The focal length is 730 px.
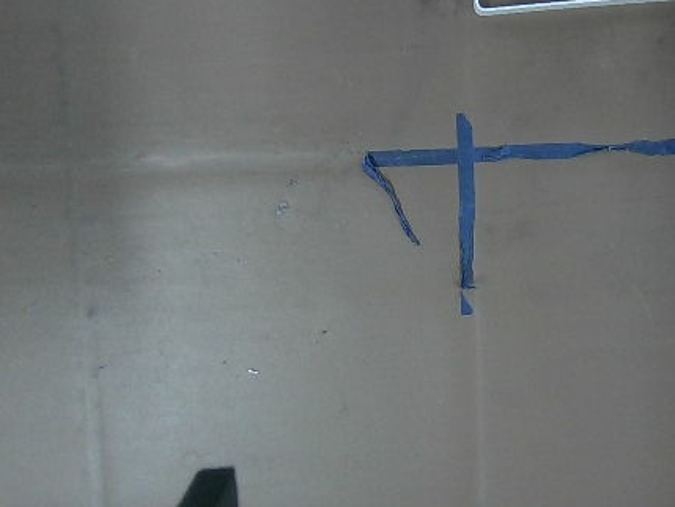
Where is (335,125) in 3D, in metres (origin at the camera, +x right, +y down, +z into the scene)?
(-0.001, -0.081, 0.460)

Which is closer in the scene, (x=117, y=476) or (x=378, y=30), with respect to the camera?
(x=378, y=30)

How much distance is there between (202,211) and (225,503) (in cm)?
34.9

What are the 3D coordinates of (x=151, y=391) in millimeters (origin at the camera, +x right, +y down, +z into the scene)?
(-120, 89, 492)

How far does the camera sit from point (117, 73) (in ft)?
1.543

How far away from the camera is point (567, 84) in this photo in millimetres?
442

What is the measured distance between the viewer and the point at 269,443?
48.9cm

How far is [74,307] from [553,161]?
1.051 feet

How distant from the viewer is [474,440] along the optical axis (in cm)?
47.4

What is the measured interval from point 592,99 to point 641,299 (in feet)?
0.428

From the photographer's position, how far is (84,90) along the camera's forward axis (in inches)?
18.65

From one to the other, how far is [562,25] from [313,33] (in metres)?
0.155

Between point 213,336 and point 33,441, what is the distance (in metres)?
0.139

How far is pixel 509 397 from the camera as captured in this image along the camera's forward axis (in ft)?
1.538

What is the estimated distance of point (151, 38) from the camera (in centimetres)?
46.6

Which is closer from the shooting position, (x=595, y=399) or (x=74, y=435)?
(x=595, y=399)

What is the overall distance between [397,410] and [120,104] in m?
0.263

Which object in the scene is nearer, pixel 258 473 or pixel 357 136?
pixel 357 136

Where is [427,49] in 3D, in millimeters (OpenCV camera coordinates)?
(56, -127, 449)

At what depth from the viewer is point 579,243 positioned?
453 mm

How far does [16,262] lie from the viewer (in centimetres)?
49.1
